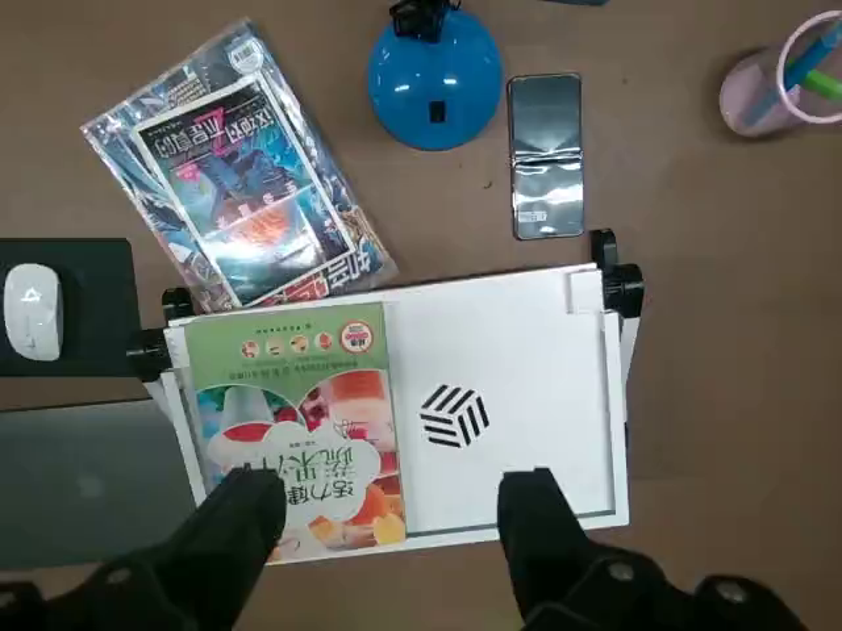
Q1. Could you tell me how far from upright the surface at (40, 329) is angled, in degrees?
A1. 83

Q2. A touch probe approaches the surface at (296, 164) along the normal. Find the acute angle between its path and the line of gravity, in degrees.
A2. 11

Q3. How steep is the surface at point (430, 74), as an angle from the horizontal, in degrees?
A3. 6

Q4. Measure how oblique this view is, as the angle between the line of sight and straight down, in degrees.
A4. 12

